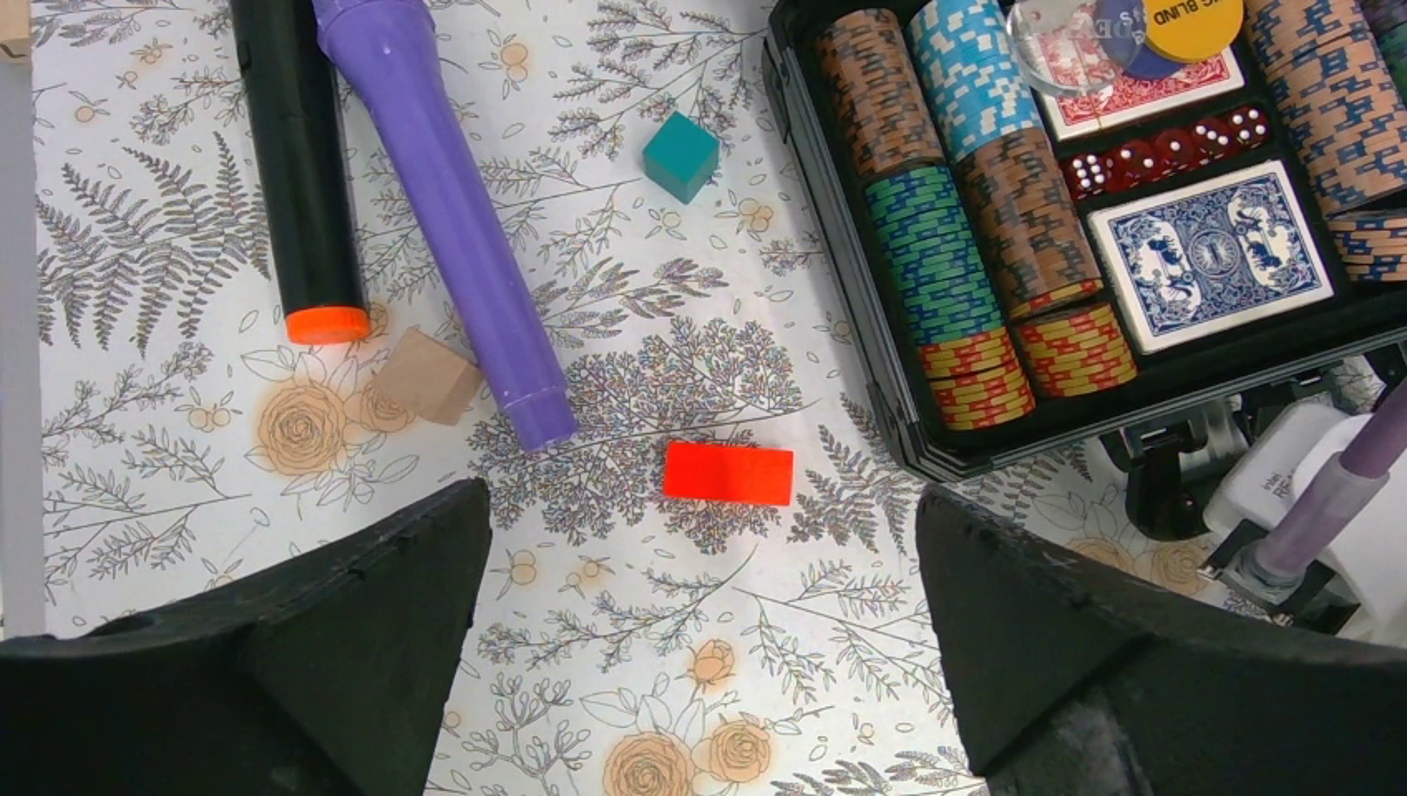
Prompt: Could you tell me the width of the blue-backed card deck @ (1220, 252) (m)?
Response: ~0.090 m

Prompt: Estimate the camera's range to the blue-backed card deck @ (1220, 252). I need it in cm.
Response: ~31.0 cm

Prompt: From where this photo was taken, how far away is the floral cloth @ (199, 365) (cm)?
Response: ~32.6 cm

